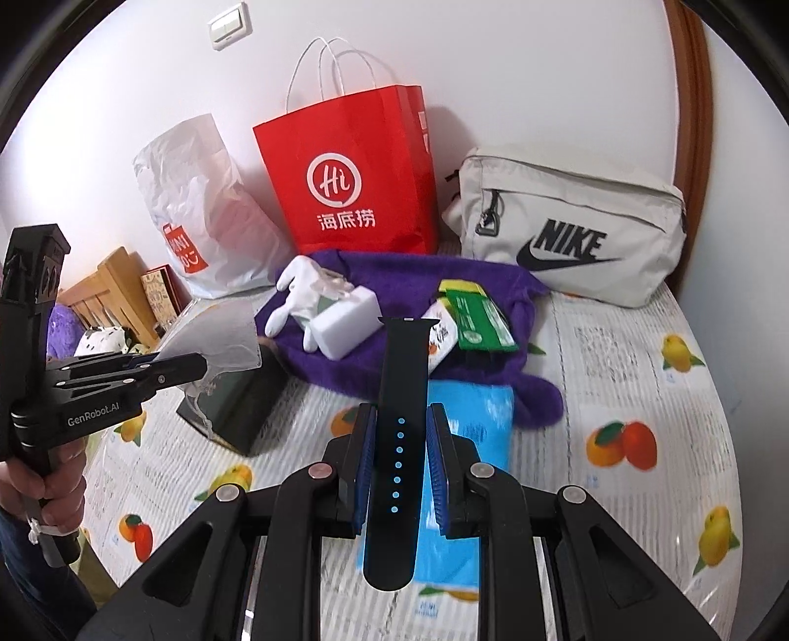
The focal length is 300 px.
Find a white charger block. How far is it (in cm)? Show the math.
Position in the image: (343, 326)
Endpoints: (317, 345), (377, 302)
Size in the image = √((377 − 317)² + (345 − 302)²) = 74 px
True size ≈ 8.3 cm
Depth = focal length × true size ÷ size in the image = 300 × 8.3 ÷ 74 = 33.6 cm
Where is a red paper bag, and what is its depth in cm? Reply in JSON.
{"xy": [349, 163], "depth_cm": 35.3}
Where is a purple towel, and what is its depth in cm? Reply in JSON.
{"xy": [404, 281], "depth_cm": 43.2}
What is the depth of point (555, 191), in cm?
31.2
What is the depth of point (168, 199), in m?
0.336
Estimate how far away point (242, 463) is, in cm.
26.9
